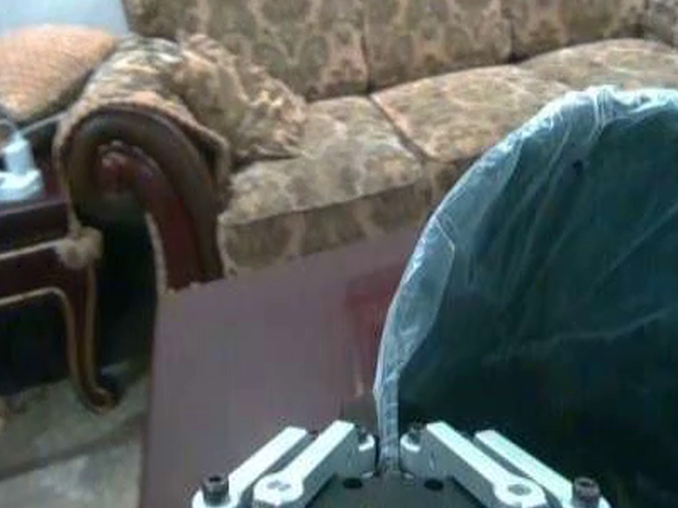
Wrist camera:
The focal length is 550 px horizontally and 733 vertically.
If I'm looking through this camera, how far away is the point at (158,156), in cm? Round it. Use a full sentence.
The distance from the camera to the point at (158,156) is 130 cm.

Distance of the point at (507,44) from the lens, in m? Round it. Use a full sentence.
The distance between the lens and the point at (507,44) is 1.96 m.

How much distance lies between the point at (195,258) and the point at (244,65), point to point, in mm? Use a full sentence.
The point at (195,258) and the point at (244,65) are 501 mm apart.

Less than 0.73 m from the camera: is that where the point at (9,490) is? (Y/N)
N

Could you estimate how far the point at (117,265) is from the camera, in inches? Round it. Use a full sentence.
The point at (117,265) lies at roughly 57 in from the camera.

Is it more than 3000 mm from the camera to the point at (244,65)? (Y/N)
N

